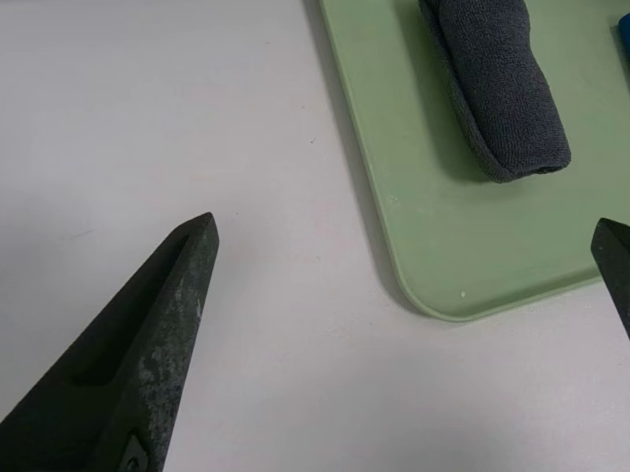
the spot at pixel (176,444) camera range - 247 millimetres
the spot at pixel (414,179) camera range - 282 millimetres
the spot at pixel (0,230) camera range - 257 millimetres
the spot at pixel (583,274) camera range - 283 millimetres
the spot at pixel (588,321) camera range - 280 millimetres
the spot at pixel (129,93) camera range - 276 millimetres
